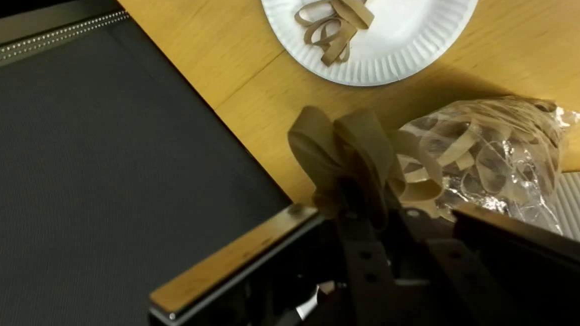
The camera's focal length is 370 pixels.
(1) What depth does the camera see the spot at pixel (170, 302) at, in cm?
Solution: 8.5 cm from the camera.
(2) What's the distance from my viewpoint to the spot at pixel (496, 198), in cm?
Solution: That's 26.1 cm.
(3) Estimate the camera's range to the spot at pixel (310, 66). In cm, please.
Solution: The depth is 44.5 cm.
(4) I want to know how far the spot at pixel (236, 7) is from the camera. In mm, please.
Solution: 453 mm or so.
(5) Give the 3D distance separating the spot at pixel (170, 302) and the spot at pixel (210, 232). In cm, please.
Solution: Looks like 47.0 cm.
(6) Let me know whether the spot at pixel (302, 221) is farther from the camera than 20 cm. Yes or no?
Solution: no
